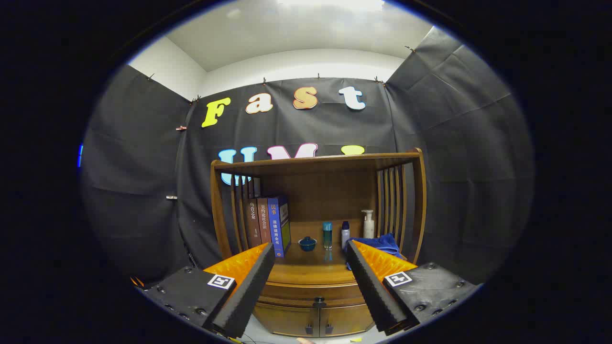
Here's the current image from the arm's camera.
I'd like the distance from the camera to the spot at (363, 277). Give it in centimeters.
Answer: That's 8 cm.
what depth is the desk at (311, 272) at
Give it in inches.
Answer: Close to 16 in.
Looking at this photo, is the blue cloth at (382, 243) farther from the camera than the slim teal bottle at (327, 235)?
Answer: nope
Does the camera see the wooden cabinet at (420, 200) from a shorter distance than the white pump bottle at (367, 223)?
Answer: yep
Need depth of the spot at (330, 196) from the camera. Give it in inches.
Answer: 27 in, roughly.
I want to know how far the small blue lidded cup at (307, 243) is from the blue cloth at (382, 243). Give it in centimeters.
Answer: Just about 28 cm.
